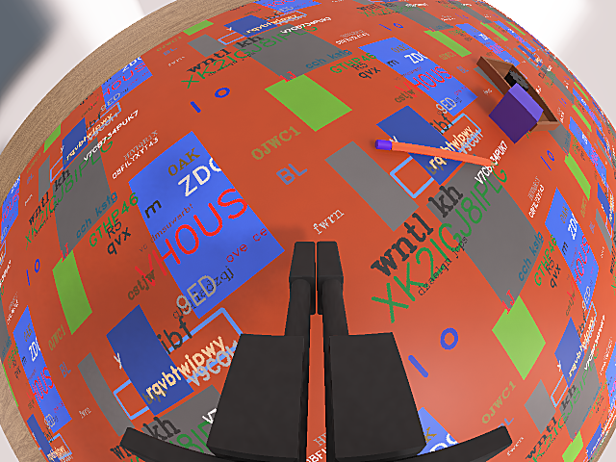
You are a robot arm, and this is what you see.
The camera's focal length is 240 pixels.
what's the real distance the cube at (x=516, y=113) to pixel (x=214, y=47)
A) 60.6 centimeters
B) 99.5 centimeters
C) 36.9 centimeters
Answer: C
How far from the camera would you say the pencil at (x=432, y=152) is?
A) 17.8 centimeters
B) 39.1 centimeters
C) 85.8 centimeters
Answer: A
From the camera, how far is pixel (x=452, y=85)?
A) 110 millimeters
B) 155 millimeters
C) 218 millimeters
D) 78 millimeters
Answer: C
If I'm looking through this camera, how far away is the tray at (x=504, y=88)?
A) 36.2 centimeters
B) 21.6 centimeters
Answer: B
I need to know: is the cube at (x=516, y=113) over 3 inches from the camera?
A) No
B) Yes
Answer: B
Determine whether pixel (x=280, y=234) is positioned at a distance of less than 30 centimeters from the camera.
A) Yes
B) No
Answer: A
